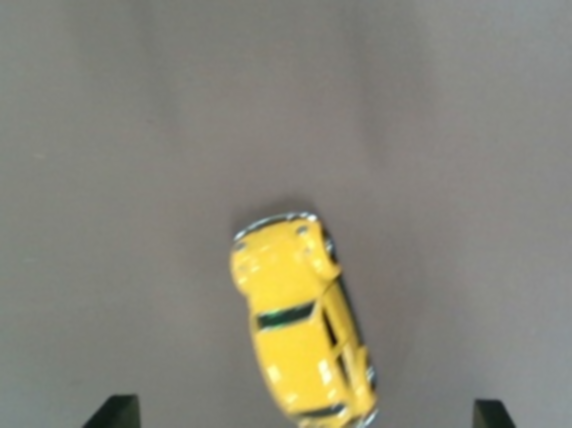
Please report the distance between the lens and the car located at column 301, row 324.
25.1 cm
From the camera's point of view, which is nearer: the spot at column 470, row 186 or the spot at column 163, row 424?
The spot at column 470, row 186
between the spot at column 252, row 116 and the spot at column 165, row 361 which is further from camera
The spot at column 165, row 361
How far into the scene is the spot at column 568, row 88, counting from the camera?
23.1 cm
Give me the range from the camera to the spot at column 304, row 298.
25.3 cm
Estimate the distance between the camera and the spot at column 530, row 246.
25.0 cm
